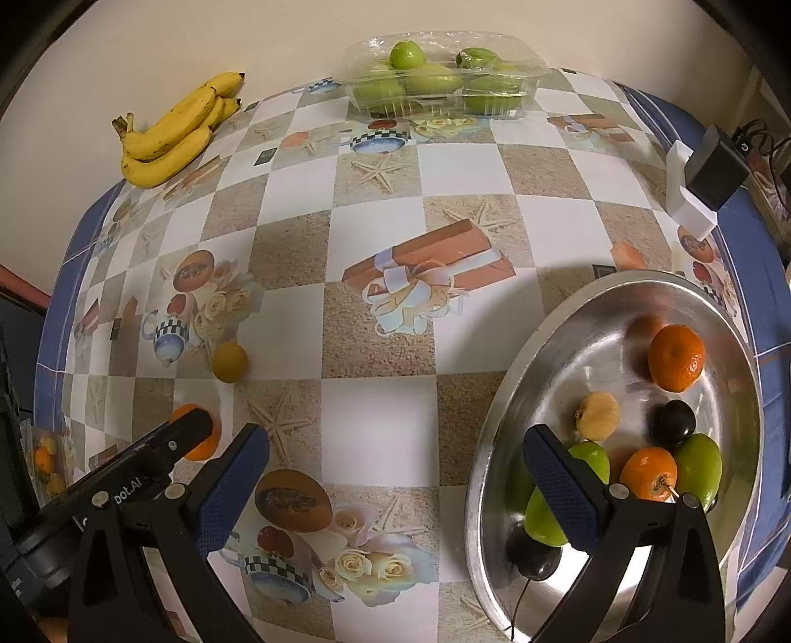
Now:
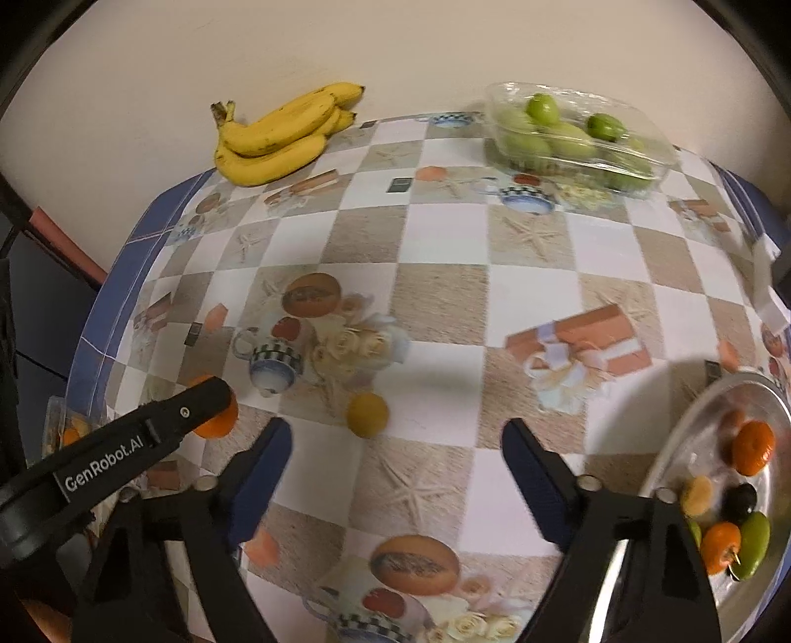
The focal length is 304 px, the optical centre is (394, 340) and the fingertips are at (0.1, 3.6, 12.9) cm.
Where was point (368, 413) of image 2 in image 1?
[230, 360]
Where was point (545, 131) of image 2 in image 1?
[400, 74]
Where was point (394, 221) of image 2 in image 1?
[257, 190]
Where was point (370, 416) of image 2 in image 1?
[231, 363]
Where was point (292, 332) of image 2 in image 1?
[181, 306]
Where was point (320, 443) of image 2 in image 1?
[205, 396]
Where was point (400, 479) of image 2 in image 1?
[264, 417]
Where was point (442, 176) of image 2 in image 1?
[303, 139]
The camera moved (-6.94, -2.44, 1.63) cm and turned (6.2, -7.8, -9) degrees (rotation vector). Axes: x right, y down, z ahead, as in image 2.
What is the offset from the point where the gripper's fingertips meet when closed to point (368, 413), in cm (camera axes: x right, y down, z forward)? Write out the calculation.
Match in image 1: (230, 360)
Lens distortion: too large to triangulate
Depth ≈ 16.4 cm
Right of the camera = (x − centre x) × depth / focal length = (368 − 394) × 16.4 / 304 = -1.4 cm
Down from the camera = (y − centre y) × depth / focal length = (413 − 340) × 16.4 / 304 = 3.9 cm
From the fingertips = (right, down, depth) − fingertips = (-1.4, 3.9, 16.4) − (0.1, 3.6, 12.9) = (-1.5, 0.3, 3.5) cm
Is that point where the fingertips would close? no
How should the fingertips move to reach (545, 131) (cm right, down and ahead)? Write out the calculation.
Match in image 1: (400, 74)
Lens distortion: too large to triangulate
Depth ≈ 18.8 cm
Right of the camera ≈ 12.8 cm
Down from the camera ≈ -17.7 cm
From the fingertips = (right, down, depth) − fingertips = (12.8, -17.7, 18.8) − (0.1, 3.6, 12.9) = (12.7, -21.3, 5.9) cm
Is that point where the fingertips would close? no
